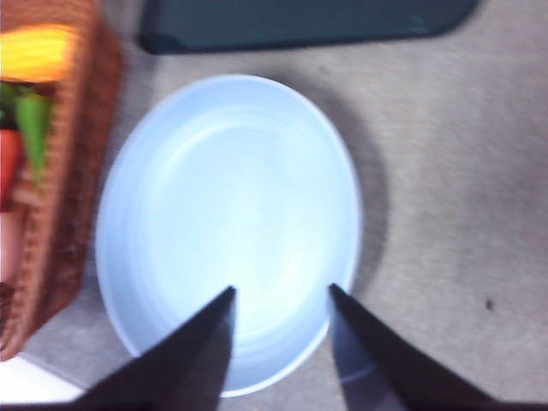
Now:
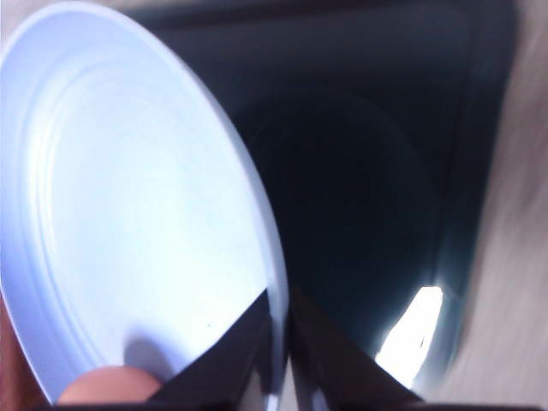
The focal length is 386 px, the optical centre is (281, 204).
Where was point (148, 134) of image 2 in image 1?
out of view
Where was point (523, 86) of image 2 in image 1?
out of view
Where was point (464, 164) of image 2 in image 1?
out of view
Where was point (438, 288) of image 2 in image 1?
out of view
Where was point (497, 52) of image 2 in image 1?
out of view
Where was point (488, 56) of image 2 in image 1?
out of view
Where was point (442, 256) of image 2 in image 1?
out of view
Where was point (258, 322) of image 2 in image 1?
on the gripper
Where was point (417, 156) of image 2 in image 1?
out of view
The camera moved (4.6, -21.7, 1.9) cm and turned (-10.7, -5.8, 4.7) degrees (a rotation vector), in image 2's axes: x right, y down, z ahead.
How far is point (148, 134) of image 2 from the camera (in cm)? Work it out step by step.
Match in image 1: out of view, so can't triangulate
Depth by eye ≈ 15.4 cm
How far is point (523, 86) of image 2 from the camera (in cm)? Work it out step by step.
Match in image 1: out of view, so can't triangulate
Depth by eye ≈ 13.3 cm
